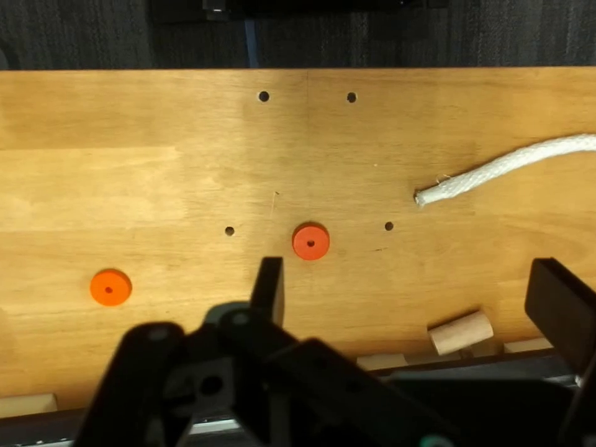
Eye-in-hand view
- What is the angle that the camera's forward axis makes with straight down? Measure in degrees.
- ~17 degrees.
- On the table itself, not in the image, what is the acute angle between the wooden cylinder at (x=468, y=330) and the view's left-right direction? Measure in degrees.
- ~21 degrees.
